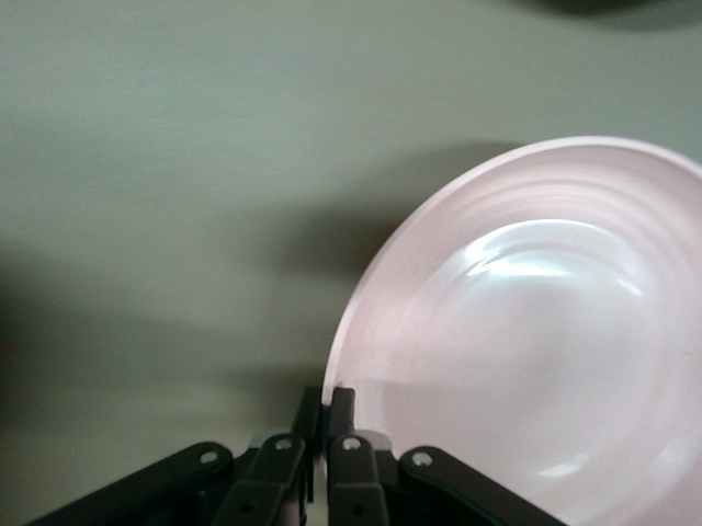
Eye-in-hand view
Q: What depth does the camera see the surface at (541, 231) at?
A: about 162 millimeters
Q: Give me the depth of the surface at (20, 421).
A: about 197 millimeters
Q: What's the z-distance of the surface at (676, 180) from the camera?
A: about 145 millimeters
